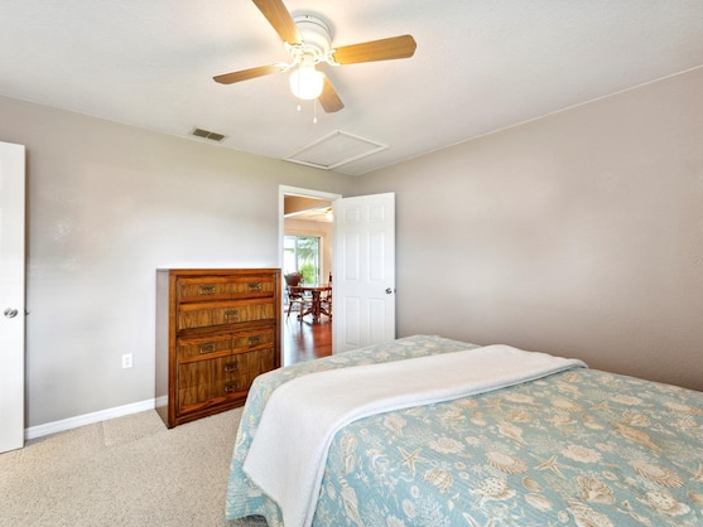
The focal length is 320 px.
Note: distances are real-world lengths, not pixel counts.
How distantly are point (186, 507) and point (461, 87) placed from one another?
2.87m

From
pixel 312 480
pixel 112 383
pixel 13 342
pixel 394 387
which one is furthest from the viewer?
pixel 112 383

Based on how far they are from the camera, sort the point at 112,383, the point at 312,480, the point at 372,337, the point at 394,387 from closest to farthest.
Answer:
the point at 312,480 → the point at 394,387 → the point at 112,383 → the point at 372,337

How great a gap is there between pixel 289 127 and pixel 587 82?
6.88ft

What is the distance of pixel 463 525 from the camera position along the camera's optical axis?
684mm

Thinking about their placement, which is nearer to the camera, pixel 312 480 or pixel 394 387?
pixel 312 480

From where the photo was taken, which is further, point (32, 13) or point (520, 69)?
point (520, 69)

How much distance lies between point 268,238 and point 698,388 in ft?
11.0

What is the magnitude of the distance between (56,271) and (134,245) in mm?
529

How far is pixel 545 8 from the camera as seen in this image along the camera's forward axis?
1509 millimetres

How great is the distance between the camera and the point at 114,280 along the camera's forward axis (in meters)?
2.46

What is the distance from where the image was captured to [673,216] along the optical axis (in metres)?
2.09

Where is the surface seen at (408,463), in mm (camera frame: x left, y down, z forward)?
(-145, 519, 853)

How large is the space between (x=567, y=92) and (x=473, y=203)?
1.05 metres

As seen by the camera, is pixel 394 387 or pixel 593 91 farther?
pixel 593 91

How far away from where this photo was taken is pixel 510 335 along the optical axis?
2.80m

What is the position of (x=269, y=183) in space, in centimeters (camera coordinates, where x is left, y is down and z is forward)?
(88, -85, 338)

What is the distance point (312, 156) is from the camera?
3.40 metres

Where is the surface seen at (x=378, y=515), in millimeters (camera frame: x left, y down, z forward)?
(-65, 642, 835)

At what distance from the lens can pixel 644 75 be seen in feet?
6.79

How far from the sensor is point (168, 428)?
2.29m

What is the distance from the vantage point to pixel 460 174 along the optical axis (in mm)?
3143

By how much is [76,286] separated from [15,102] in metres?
1.32
